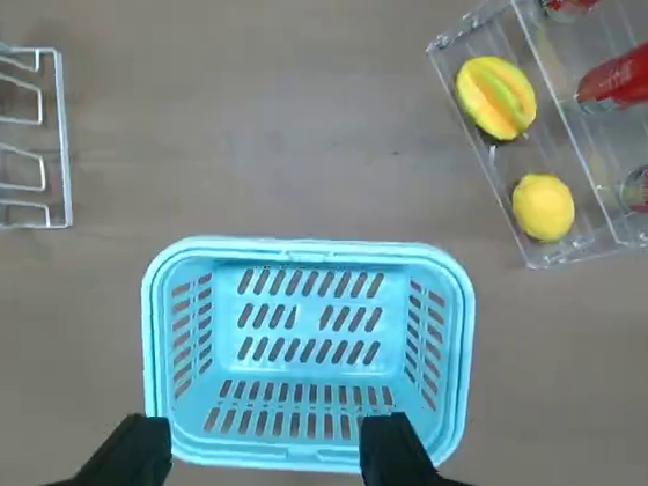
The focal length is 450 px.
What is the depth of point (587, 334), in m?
0.598
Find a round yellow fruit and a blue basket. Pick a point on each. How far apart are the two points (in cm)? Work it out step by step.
Round yellow fruit: at (544, 207), depth ≈ 51.9 cm
Blue basket: at (307, 250), depth ≈ 42.4 cm
Difference in the image plane ≈ 28.5 cm
Depth difference = 51.9 − 42.4 = 9.5 cm
Total distance = √(difference in the image plane² + depth difference²) = √(28.5² + 9.5²) = 30.0 cm
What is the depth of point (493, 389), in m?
0.617
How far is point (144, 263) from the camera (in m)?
0.617
